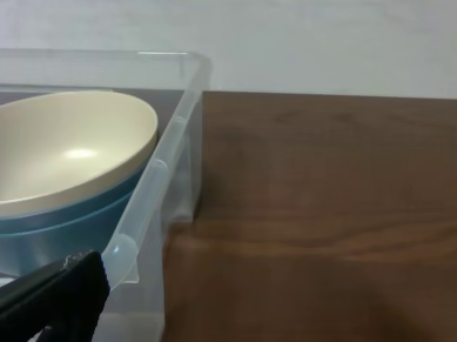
From the fingertips, how far forward (along the gripper axis) is the beige bowl at (41, 152)? Report lengths in cm. Leave out the unit. 22.7
What forward advance puts the fingertips level with the blue bowl at (15, 253)? Report lengths in cm. Leave out the unit. 12.0
Check: the beige bowl at (41, 152) lies to the left of the end effector? yes
Is the blue bowl at (15, 253) located on the left relative to the gripper in this image? yes
